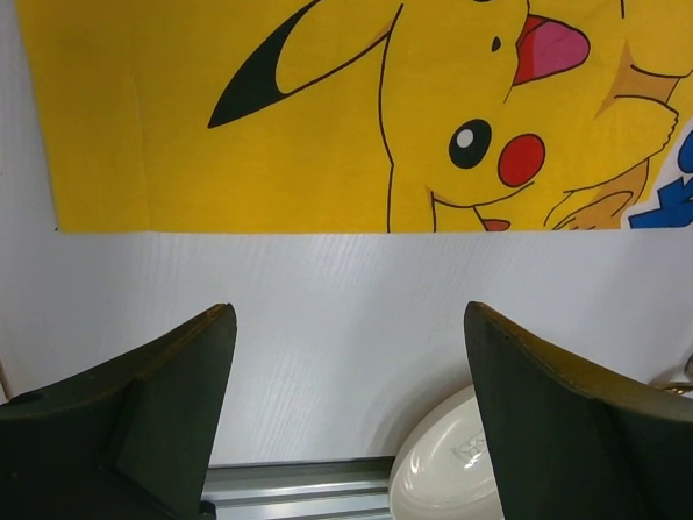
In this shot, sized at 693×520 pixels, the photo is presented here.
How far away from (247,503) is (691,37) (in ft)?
1.509

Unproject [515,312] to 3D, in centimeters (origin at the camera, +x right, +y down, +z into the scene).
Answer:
(13.3, 4.1, 35.8)

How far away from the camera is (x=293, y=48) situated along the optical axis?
0.217m

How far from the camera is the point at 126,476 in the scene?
0.078 m

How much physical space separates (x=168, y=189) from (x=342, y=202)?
0.313 ft

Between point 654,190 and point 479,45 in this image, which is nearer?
point 479,45

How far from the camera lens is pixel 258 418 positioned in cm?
33.0

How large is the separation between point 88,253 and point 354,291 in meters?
0.156

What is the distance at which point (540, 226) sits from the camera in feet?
1.053

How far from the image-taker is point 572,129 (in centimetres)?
28.9

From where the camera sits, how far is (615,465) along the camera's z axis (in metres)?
0.064

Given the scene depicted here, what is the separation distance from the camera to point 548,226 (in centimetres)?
32.3

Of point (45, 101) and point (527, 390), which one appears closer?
point (527, 390)

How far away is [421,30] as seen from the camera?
23.1cm

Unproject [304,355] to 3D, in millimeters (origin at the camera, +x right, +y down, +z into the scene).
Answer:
(-29, 65, 313)

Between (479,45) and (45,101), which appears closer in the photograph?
(45,101)

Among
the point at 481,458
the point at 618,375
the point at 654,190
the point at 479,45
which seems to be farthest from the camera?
the point at 481,458

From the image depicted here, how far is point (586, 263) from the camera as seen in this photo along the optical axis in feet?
1.165

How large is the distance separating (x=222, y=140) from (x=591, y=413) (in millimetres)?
205

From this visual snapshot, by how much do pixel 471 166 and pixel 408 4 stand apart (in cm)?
10.1

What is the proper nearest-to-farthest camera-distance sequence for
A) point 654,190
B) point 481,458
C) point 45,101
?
1. point 45,101
2. point 654,190
3. point 481,458

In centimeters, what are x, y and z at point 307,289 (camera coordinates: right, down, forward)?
(-2.5, 1.8, 28.7)
